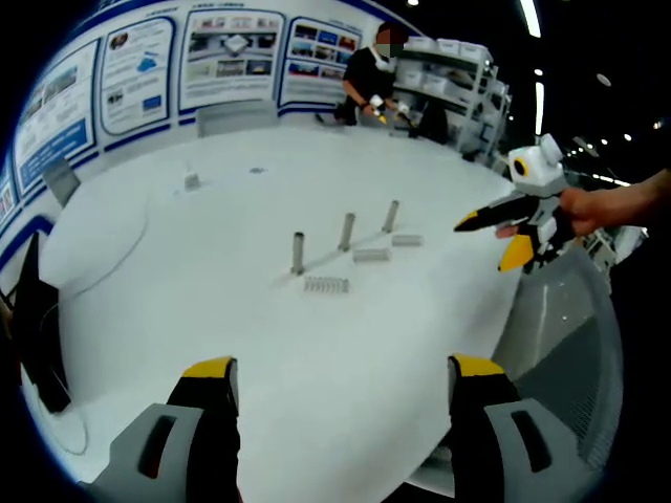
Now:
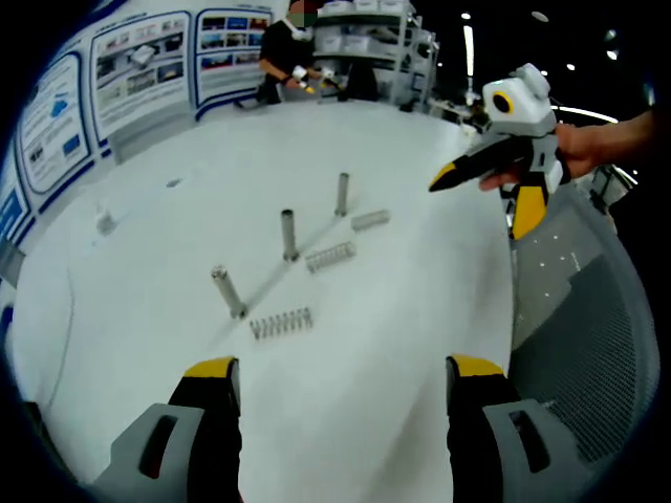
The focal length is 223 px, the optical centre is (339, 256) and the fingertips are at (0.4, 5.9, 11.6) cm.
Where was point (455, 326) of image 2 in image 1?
[451, 338]
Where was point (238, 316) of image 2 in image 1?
[296, 273]
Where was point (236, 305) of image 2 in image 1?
[298, 264]
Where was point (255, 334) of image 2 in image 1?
[305, 286]
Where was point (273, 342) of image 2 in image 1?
[316, 296]
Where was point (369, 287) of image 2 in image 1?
[393, 283]
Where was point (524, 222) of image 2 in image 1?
[509, 261]
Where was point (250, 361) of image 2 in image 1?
[296, 304]
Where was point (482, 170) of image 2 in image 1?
[499, 220]
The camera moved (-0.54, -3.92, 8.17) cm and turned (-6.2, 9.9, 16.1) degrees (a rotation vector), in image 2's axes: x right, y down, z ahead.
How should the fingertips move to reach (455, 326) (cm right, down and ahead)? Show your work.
Match in image 1: (451, 338)
Lens distortion: too large to triangulate
Depth ≈ 18.4 cm
Right of the camera ≈ 11.1 cm
Down from the camera ≈ 6.7 cm
Offset = (right, down, depth) - fingertips = (11.1, 6.7, 18.4) - (0.4, 5.9, 11.6) = (10.7, 0.8, 6.8) cm
Would the fingertips close on that exact spot? no
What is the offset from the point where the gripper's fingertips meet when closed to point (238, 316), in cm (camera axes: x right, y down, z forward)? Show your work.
Match in image 1: (296, 273)
Lens distortion: too large to triangulate
Depth ≈ 17.4 cm
Right of the camera ≈ -8.7 cm
Down from the camera ≈ 5.2 cm
Offset = (right, down, depth) - fingertips = (-8.7, 5.2, 17.4) - (0.4, 5.9, 11.6) = (-9.1, -0.7, 5.8) cm
Would the fingertips close on that exact spot? no
